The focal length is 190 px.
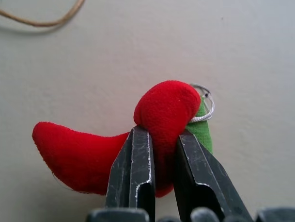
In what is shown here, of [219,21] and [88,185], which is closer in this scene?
[88,185]

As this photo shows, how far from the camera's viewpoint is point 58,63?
13.9 cm

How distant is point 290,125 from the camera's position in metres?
0.132

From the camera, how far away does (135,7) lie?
15.2cm

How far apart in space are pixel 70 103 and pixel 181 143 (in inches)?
3.53

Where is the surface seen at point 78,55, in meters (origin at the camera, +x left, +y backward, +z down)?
(0.052, -0.141, -0.041)

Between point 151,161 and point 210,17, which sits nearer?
point 151,161

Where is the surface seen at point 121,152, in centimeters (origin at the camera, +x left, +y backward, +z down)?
(1.0, -7.2, 1.6)

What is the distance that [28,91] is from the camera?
13.3 cm

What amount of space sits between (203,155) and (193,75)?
80mm

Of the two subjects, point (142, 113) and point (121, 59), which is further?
point (121, 59)

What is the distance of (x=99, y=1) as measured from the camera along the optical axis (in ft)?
0.503

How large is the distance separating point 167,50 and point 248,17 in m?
0.073

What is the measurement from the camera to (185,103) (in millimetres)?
84

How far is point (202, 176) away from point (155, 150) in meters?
0.023

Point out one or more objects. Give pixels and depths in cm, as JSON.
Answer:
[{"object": "red chili plush toy", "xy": [83, 152], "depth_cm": 8.7}]

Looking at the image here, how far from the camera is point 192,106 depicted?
0.280ft

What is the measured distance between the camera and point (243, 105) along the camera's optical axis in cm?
13.3
